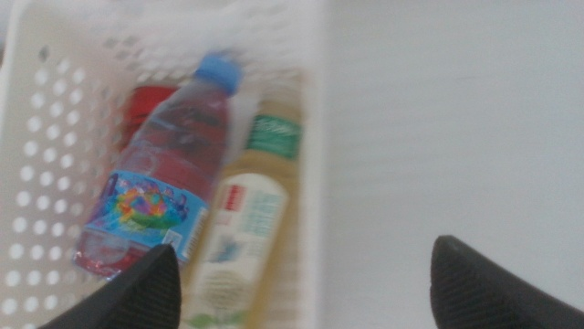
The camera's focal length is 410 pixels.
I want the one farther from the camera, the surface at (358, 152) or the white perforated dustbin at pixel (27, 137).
the surface at (358, 152)
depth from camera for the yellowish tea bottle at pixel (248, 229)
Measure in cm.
25.6 cm
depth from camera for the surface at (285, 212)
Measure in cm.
26.5 cm
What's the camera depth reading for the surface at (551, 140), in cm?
32.6 cm
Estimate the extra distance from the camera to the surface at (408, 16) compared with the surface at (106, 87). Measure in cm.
6.5 cm
